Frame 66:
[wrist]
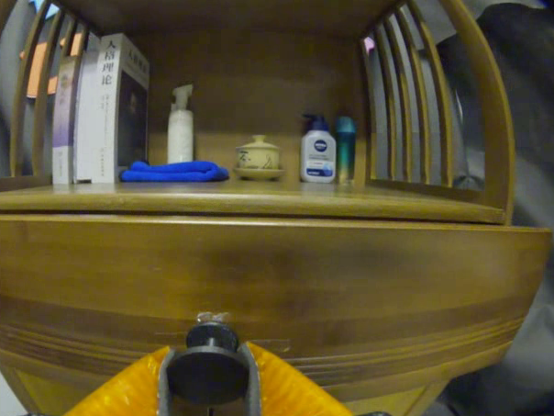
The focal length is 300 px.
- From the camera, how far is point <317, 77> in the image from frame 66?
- ~62.5 centimeters
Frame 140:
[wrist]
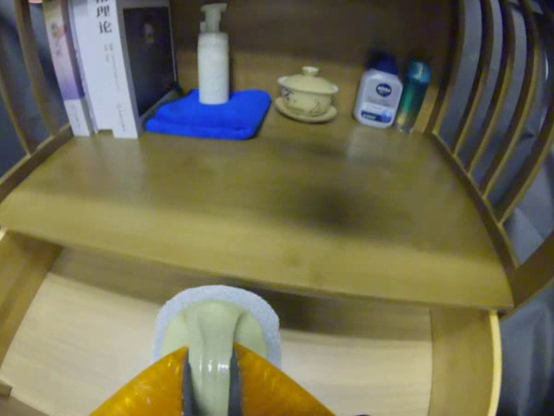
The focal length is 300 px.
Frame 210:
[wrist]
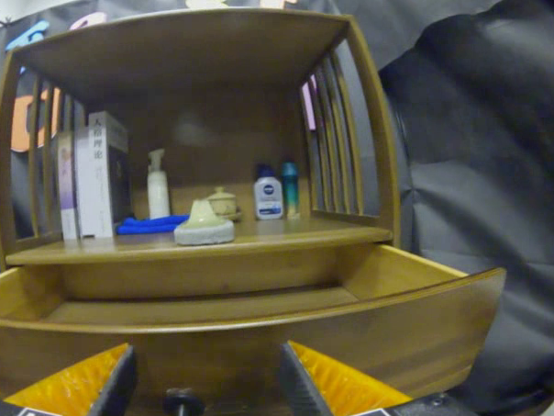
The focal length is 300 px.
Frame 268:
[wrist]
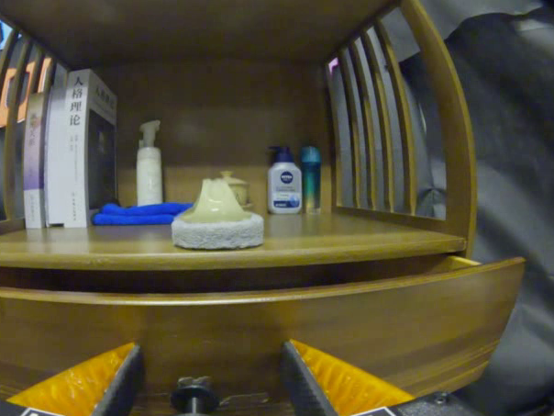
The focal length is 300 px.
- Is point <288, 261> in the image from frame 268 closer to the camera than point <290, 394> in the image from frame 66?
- No
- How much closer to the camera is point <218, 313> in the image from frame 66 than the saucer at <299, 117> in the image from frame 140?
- 23.6 centimeters
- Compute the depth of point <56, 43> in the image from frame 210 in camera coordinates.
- ~28.1 centimeters
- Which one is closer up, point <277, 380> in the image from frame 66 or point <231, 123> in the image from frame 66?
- Point <277, 380> in the image from frame 66
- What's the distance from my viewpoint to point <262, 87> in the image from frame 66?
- ~61.7 centimeters
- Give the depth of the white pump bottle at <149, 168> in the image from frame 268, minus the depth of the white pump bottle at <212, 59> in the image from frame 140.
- 11.9 centimeters
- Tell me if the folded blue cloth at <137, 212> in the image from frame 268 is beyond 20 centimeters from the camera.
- Yes
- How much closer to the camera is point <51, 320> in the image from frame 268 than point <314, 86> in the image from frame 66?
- 51.9 centimeters
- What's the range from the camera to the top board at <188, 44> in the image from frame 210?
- ~41.0 centimeters
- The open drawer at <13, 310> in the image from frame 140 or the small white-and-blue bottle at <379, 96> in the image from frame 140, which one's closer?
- The open drawer
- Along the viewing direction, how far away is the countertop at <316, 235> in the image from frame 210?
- ~37.0 centimeters
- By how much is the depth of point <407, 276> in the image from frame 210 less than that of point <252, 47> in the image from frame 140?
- 9.0 centimeters
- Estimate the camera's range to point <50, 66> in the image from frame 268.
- ~34.5 centimeters
